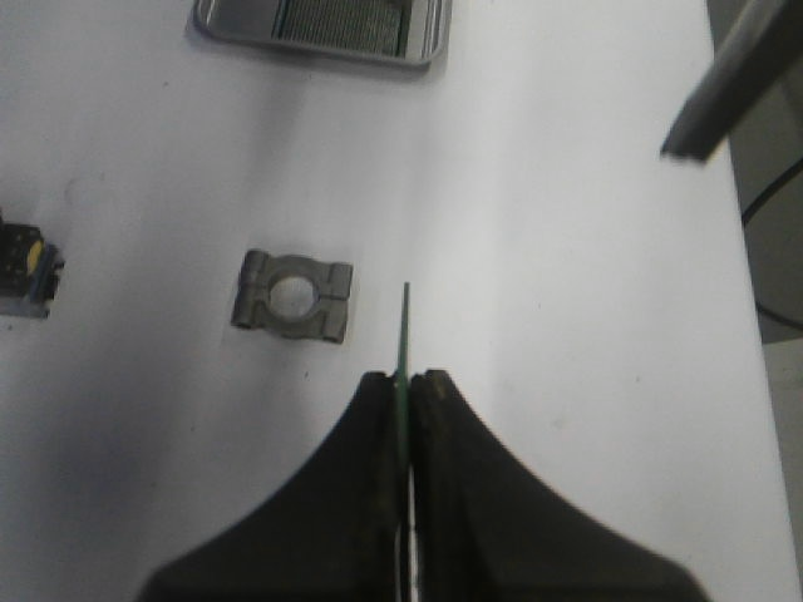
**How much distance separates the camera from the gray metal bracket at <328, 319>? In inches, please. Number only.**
11.5

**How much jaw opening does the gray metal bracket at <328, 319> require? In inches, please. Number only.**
2.0

